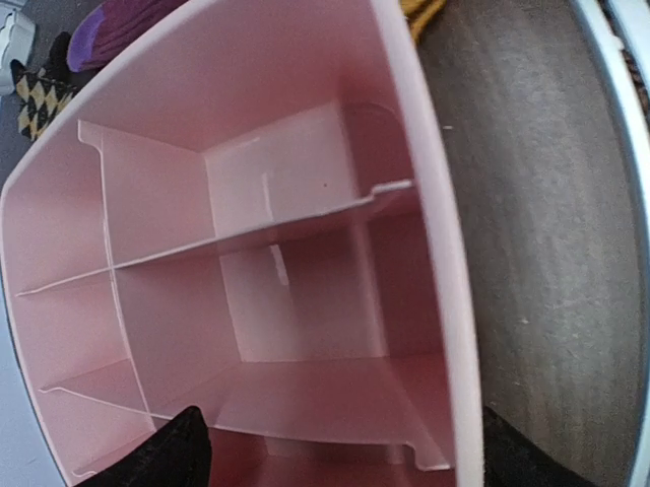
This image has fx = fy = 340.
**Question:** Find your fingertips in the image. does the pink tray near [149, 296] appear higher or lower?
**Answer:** higher

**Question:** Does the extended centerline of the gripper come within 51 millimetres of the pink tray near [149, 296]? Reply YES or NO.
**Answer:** NO

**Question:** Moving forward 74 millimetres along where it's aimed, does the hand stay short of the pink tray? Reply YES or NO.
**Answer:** NO

